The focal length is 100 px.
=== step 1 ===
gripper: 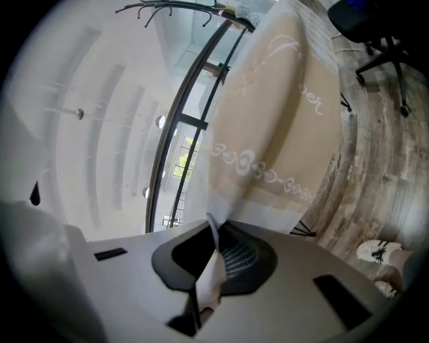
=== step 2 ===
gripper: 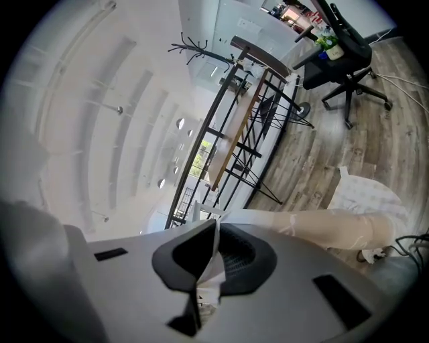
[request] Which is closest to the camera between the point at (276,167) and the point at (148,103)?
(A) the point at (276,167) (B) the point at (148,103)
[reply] A
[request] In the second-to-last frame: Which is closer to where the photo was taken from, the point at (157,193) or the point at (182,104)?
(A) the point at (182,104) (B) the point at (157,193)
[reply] A
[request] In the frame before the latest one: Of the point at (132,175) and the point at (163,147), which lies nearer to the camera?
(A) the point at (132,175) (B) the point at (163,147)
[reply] B
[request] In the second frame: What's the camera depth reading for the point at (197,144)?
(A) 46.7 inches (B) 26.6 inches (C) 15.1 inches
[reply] A
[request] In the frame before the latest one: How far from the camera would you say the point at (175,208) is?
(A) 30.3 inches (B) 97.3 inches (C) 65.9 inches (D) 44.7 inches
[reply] A
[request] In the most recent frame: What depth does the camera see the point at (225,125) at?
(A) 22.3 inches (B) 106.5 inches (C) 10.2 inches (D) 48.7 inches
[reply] D
